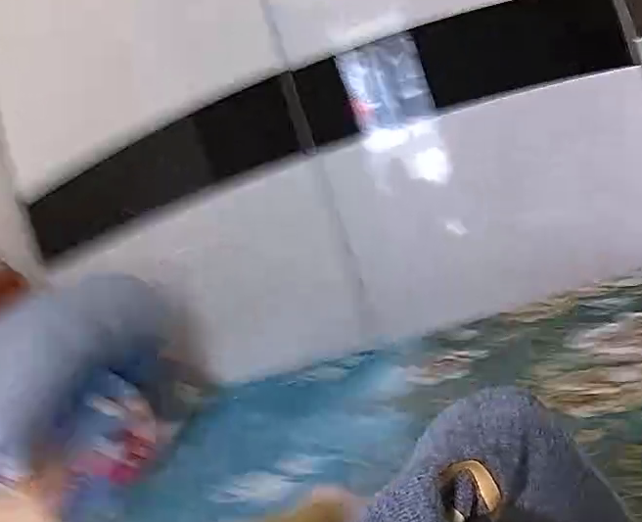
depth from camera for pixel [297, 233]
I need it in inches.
72.6 in
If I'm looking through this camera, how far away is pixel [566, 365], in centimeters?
93.2 cm
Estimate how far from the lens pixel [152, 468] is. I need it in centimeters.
123.7 cm
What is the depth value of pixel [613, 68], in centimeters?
160.0 cm
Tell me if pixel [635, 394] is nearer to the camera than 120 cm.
Yes
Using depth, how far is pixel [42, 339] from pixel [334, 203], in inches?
38.3 in
